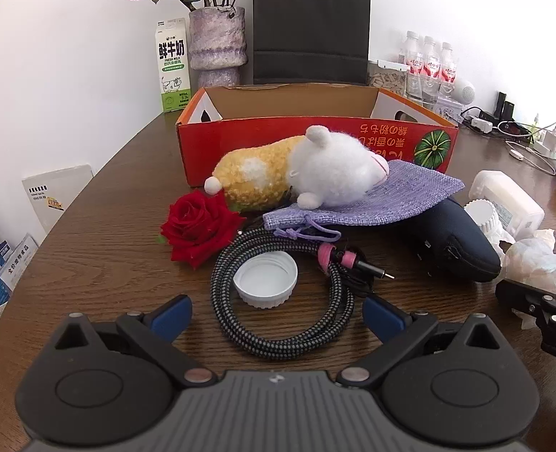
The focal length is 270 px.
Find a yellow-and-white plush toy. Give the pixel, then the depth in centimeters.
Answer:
(305, 174), 16.9 centimeters

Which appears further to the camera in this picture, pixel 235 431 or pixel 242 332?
pixel 242 332

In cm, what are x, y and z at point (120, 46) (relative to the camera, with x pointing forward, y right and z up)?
(51.9, -43.2, 49.5)

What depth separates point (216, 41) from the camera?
0.460m

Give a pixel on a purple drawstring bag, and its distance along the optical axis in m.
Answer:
[373,202], 0.170 m

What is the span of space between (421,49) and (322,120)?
59.3 cm

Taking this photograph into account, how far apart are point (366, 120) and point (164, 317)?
25.6 centimetres

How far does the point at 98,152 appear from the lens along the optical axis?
706mm

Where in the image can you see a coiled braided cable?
(284,348)

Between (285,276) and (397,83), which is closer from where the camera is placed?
(285,276)

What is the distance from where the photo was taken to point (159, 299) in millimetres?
167

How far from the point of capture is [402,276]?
184 millimetres

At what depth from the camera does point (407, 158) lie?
29.6 cm

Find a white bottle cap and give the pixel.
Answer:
(265,278)

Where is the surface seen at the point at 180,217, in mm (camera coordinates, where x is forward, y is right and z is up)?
(186, -71, 6)

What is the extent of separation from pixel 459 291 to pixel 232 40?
1.939 ft

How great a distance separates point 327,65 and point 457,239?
0.517 meters

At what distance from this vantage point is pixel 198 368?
6.2cm

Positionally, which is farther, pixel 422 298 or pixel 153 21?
pixel 153 21

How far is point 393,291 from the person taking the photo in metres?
0.173

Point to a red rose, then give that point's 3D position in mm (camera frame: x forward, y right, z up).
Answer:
(199, 227), at (178, -53, -1)

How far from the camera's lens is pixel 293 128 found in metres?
0.245
